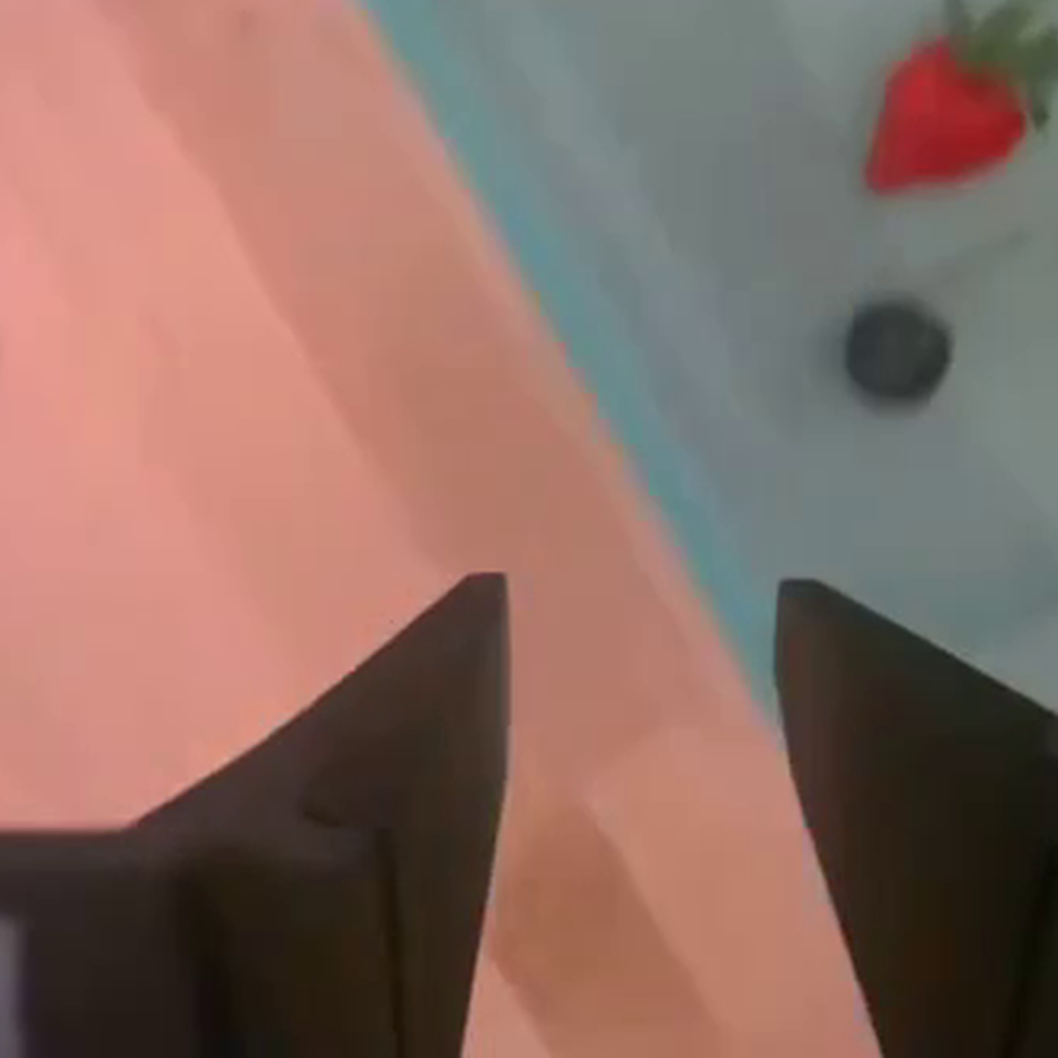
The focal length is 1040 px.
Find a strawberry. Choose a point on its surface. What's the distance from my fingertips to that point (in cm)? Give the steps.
Where the fingertips would meet: at (651, 661), depth ≈ 10.9 cm
Strawberry: at (976, 81), depth ≈ 22.5 cm
Forward = object depth − fingertip depth = 22.5 − 10.9 = 11.6 cm
Right of the fingertips ≈ 8.3 cm
Down from the fingertips ≈ -10.7 cm
Straight-line distance = √(forward² + right² + down²) = √(11.6² + 8.3² + (-10.7)²) = 17.8 cm
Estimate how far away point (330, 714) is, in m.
0.075
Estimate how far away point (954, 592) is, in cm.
26.9
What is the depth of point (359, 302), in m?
0.265
